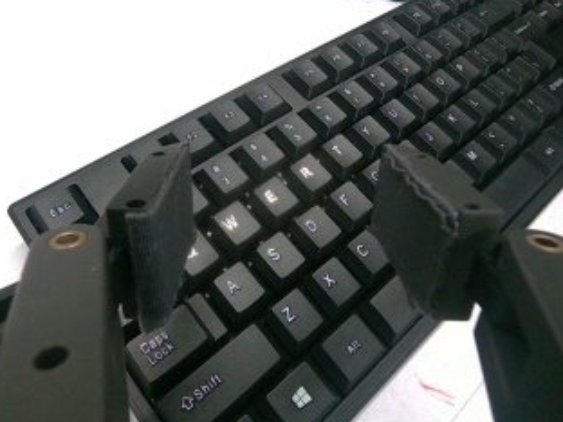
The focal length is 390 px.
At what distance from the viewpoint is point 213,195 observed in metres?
0.15

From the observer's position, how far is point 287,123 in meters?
0.17

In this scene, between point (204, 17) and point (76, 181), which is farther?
point (204, 17)

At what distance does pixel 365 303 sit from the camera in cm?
14.0

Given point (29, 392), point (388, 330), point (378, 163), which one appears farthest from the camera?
point (378, 163)

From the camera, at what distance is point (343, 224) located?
0.15 metres

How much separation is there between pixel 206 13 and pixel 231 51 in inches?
1.39

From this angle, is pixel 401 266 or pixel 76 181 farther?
pixel 76 181

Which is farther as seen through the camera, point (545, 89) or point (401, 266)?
point (545, 89)

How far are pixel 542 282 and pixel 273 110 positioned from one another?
12.8 cm

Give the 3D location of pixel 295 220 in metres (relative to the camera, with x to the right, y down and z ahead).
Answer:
(0.005, 0.004, 0.146)

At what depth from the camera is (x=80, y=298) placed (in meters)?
0.06

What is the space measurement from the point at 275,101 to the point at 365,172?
0.164 ft

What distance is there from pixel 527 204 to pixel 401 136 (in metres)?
0.06

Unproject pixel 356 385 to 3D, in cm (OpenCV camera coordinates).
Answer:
(2.4, 5.6, 12.8)

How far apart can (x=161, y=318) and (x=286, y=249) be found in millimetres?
63

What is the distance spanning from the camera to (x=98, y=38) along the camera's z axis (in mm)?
200

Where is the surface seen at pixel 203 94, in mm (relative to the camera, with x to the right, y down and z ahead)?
(-39, -58, 194)

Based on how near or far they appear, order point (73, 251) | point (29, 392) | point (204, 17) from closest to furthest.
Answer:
1. point (29, 392)
2. point (73, 251)
3. point (204, 17)

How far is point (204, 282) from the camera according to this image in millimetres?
133

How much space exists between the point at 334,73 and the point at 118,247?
0.15 meters

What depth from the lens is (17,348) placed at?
0.05m

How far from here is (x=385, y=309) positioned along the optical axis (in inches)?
5.45
